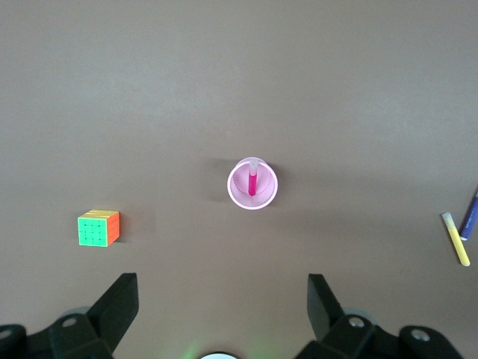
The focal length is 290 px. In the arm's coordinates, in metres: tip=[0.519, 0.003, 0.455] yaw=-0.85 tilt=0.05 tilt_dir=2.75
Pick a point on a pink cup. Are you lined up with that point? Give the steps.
Pink cup: pixel (240, 196)
Where the gripper would land: (245, 188)
Gap right in the image ≈ -0.010 m
Gap up in the image ≈ -0.010 m
Image right, in the arm's axes = (cos(yaw), sin(yaw)) = (cos(-0.85), sin(-0.85)) = (0.660, -0.751)
Image up, in the arm's axes = (-sin(yaw), cos(yaw)) = (0.751, 0.660)
Move = gap right × image right + gap up × image up = -0.010 × (0.660, -0.751) + (-0.010) × (0.751, 0.660) = (-0.014, 0.001) m
New position = tip + move = (0.519, 0.003) + (-0.014, 0.001) = (0.505, 0.004) m
Distance to move = √((-0.014)² + 0.001²) = 0.014 m
Lined up (within 0.02 m)? 0.014 < 0.02, so yes
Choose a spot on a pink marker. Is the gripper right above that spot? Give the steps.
Pink marker: pixel (252, 164)
Where the gripper would land: (245, 188)
Gap right in the image ≈ 0.016 m
Gap up in the image ≈ 0.056 m
Image right, in the arm's axes = (cos(yaw), sin(yaw)) = (cos(-0.85), sin(-0.85)) = (0.660, -0.751)
Image up, in the arm's axes = (-sin(yaw), cos(yaw)) = (0.751, 0.660)
Move = gap right × image right + gap up × image up = 0.016 × (0.660, -0.751) + 0.056 × (0.751, 0.660) = (0.053, 0.025) m
New position = tip + move = (0.519, 0.003) + (0.053, 0.025) = (0.572, 0.028) m
Distance to move = √(0.053² + 0.025²) = 0.059 m
Lined up (within 0.02 m)? 0.059 ≥ 0.02, so no
